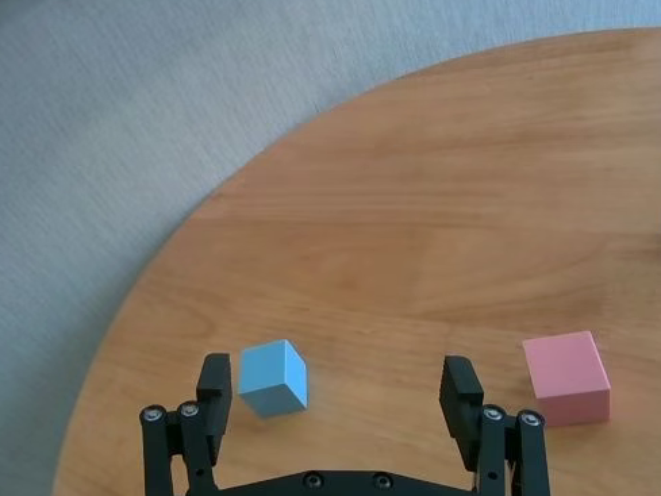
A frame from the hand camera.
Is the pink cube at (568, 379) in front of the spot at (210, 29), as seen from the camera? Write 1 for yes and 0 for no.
1
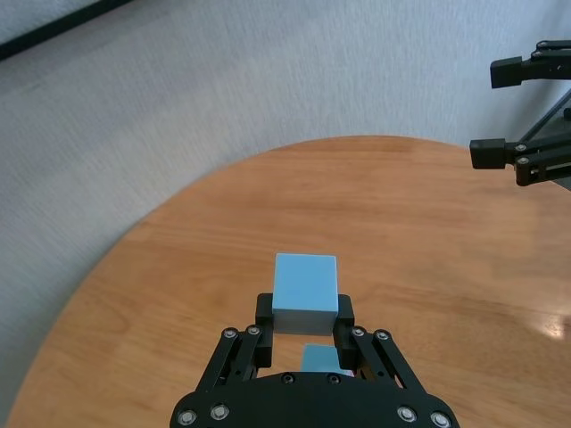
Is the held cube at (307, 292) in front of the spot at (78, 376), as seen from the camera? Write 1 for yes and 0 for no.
1
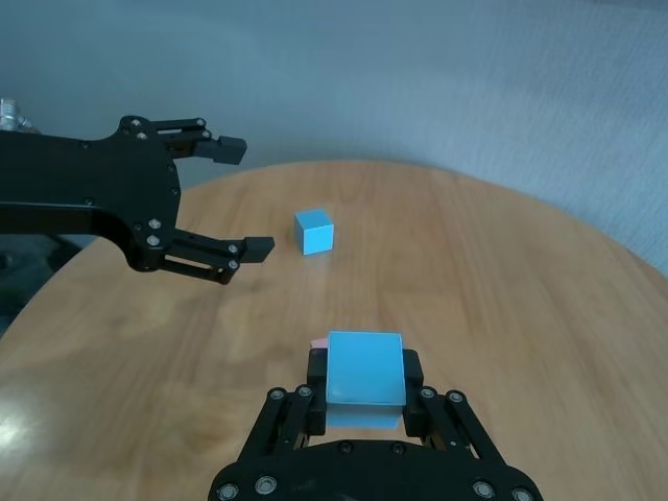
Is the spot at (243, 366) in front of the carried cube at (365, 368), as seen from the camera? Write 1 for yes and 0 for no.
0
